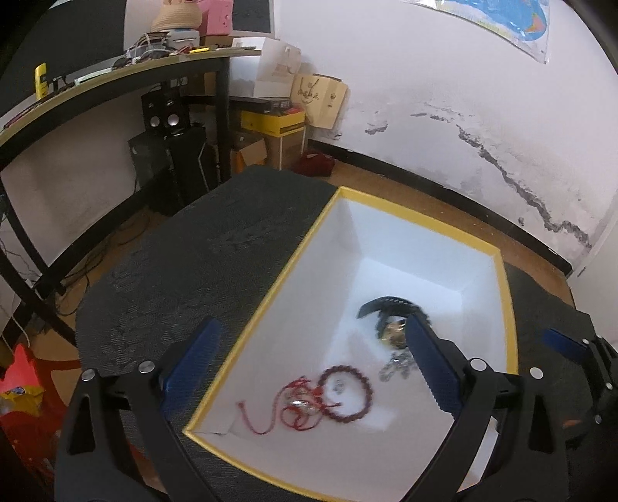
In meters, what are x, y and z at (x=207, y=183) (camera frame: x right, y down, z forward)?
(-0.479, -0.314, 1.014)

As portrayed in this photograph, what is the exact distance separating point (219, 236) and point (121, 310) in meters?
0.20

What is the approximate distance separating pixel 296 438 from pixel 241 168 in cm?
109.5

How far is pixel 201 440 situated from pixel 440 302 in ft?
1.12

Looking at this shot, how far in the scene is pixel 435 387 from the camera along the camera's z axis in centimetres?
7.3

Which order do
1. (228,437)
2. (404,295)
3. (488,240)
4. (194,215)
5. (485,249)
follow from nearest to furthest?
(228,437), (485,249), (404,295), (194,215), (488,240)

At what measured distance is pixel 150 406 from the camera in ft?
0.15

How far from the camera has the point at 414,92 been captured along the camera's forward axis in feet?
3.62

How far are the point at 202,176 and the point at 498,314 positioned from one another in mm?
1109

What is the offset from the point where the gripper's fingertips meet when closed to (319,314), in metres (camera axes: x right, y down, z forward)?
(0.012, 0.045, 0.156)

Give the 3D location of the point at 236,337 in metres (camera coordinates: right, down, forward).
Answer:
(-0.085, 0.102, 0.255)

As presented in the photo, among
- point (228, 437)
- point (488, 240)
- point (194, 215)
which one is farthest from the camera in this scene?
point (488, 240)

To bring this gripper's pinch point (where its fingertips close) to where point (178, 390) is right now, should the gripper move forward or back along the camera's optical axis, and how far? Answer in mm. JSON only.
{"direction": "back", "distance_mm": 67}

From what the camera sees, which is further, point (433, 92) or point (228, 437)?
point (433, 92)

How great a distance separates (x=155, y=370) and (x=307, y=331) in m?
0.22

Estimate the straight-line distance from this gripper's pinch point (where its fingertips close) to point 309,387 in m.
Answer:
0.14

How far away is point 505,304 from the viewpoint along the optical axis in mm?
198

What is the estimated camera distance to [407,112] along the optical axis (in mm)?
1204

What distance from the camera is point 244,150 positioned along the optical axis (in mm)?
1007

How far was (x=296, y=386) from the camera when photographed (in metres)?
0.22

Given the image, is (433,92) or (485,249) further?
(433,92)

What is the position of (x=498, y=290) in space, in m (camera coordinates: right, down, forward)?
(0.232, 0.050, 0.221)

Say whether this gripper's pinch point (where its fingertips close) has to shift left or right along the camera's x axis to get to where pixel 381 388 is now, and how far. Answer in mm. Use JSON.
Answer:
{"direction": "right", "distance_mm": 81}

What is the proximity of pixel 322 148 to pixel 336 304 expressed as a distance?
1562 mm

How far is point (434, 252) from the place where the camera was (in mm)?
300

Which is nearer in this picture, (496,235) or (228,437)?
(228,437)

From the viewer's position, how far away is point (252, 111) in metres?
1.00
